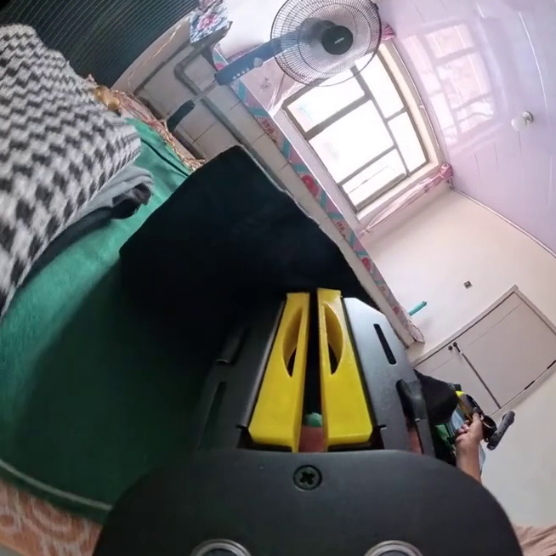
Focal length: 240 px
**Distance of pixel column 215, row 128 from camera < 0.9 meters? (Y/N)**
N

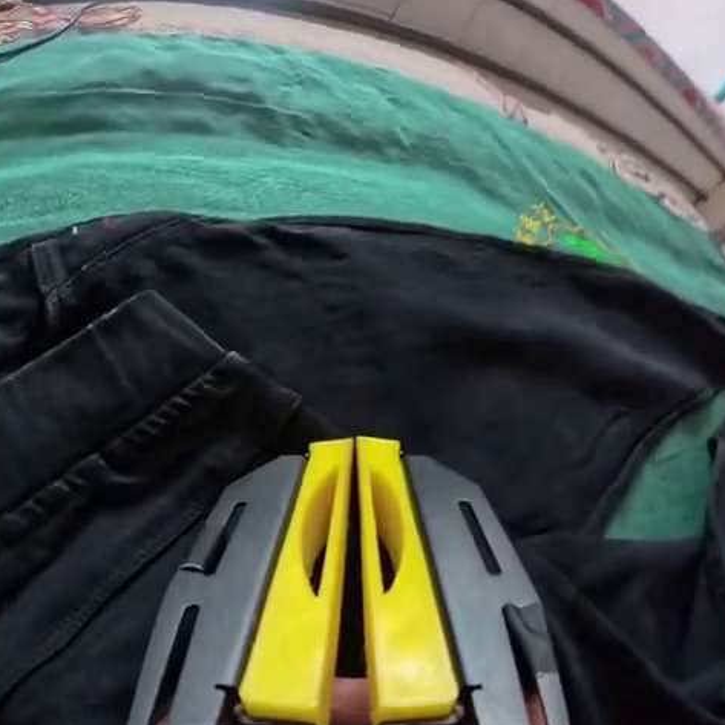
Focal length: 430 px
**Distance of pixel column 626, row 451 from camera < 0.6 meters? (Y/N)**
Y

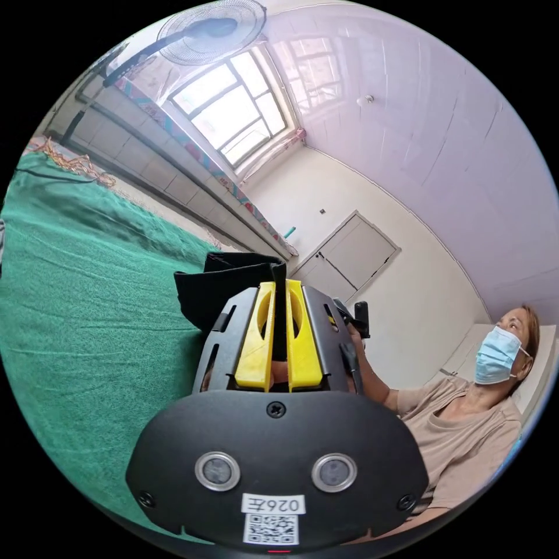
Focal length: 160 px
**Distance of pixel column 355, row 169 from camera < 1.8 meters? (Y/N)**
N

